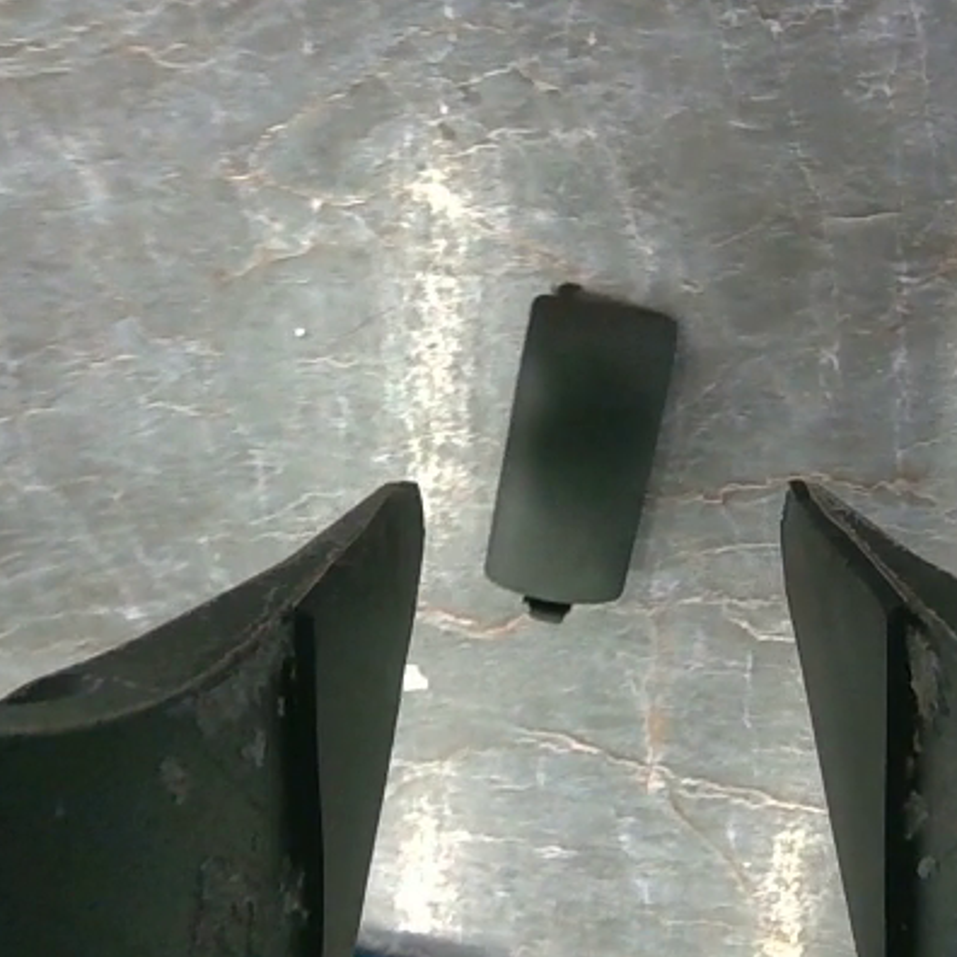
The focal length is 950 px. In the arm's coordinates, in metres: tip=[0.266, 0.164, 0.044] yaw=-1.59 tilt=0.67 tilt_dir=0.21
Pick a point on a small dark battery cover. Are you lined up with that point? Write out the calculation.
Small dark battery cover: at (598, 363)
Spot straight below the gripper: (624, 457)
Error right in the image ≈ -0.005 m
Error up in the image ≈ 0.017 m
Image right, in the arm's axes = (cos(yaw), sin(yaw)) = (cos(-1.59), sin(-1.59)) = (-0.019, -1.000)
Image up, in the arm's axes = (-sin(yaw), cos(yaw)) = (1.000, -0.019)
Move = error right × image right + error up × image up = -0.005 × (-0.019, -1.000) + 0.017 × (1.000, -0.019) = (0.017, 0.005) m
New position = tip + move = (0.266, 0.164) + (0.017, 0.005) = (0.283, 0.169) m
Distance to move = √(0.017² + 0.005²) = 0.018 m
Lined up (within 0.02 m)? 0.018 < 0.02, so yes
